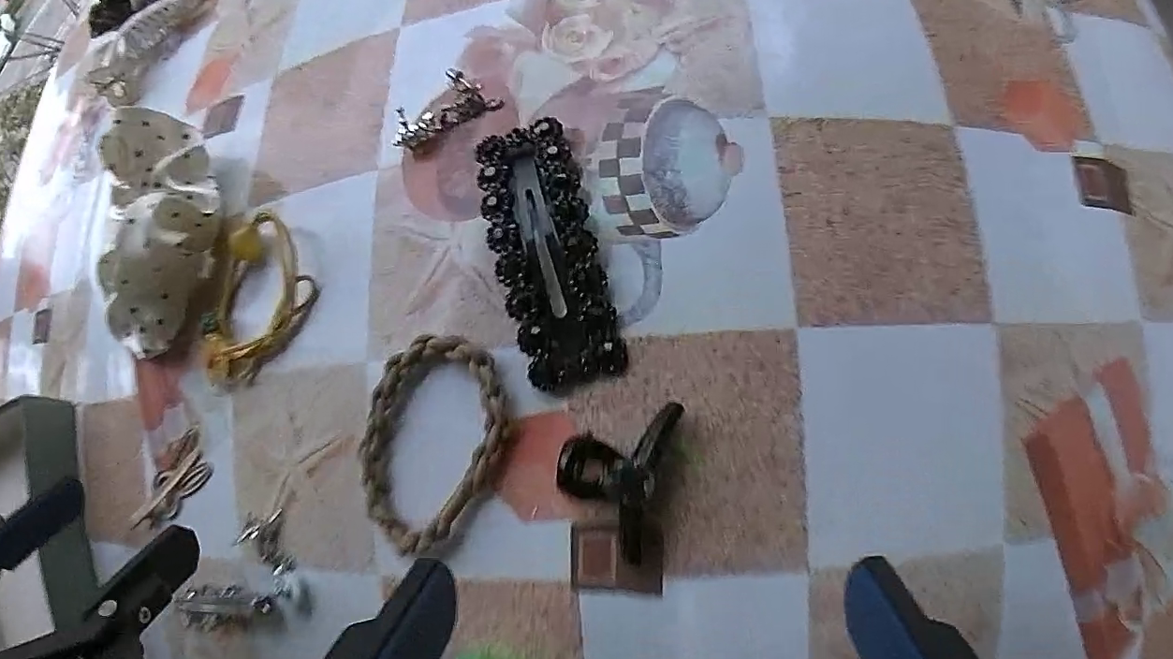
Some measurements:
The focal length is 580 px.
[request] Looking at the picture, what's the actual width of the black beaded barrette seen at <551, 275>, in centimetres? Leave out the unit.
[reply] 2.9
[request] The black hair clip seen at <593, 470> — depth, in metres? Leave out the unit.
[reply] 0.152
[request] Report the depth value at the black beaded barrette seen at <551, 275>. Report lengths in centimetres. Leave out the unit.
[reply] 15.3
